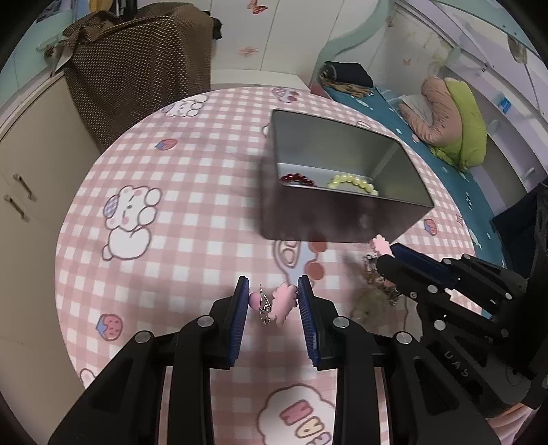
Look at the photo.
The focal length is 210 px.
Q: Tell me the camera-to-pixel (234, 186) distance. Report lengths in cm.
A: 20.1
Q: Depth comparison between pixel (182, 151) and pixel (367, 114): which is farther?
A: pixel (367, 114)
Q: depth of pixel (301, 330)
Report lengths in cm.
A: 14.6
